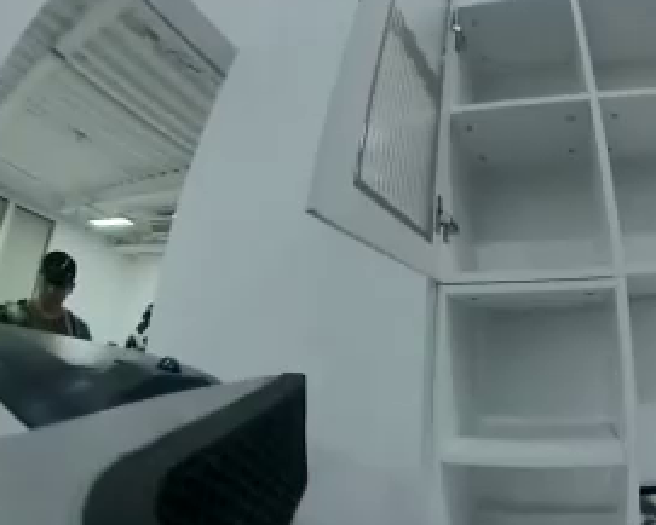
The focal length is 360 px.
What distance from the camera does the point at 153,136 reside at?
3.002 m

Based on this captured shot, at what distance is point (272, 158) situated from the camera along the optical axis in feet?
4.109

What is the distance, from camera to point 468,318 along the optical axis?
635mm

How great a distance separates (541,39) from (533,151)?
315 millimetres

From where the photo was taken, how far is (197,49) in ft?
5.591

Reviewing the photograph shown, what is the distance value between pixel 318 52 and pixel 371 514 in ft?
4.796

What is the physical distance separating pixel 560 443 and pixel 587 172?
22.48 inches

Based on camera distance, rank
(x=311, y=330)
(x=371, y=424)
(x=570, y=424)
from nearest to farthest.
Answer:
(x=570, y=424) < (x=371, y=424) < (x=311, y=330)

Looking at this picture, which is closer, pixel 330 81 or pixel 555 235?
pixel 555 235

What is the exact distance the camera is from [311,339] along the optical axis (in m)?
0.976

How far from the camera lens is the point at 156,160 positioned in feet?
12.235

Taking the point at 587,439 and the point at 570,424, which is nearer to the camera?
the point at 587,439

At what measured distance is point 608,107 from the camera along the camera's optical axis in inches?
18.32

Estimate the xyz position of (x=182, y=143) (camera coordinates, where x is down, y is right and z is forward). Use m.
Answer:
(-0.910, -1.228, 3.068)

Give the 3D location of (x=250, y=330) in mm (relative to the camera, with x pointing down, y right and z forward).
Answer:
(188, -219, 1103)

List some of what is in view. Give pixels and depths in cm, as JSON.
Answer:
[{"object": "white cabinet door", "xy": [407, 97], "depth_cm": 47.1}]

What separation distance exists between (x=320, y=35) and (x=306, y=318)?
1.089m

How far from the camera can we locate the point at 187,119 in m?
2.755
